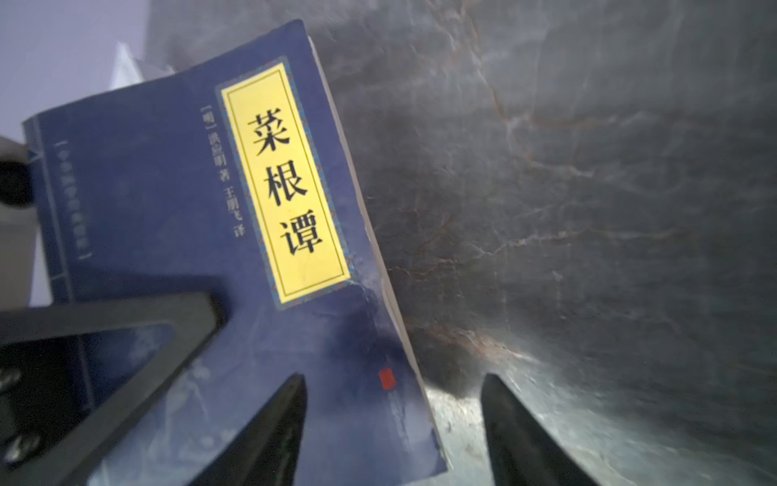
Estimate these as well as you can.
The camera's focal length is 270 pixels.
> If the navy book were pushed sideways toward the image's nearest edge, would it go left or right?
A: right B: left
B
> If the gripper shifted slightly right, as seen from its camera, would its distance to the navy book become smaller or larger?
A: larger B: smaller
A
